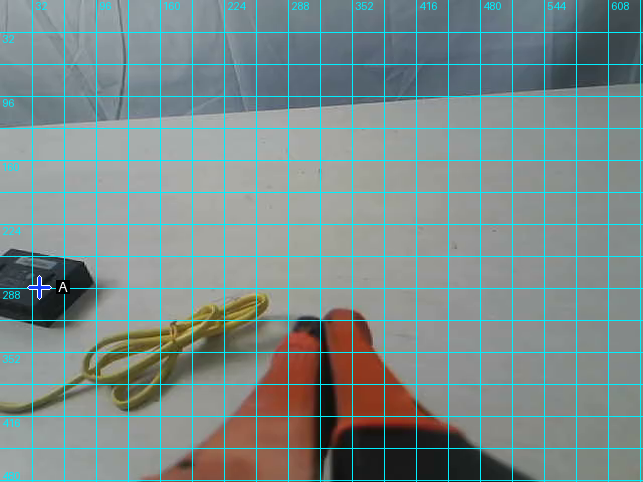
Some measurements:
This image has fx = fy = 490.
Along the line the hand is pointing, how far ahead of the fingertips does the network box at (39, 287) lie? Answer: 24.7 centimetres
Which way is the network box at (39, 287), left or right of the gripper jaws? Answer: Left
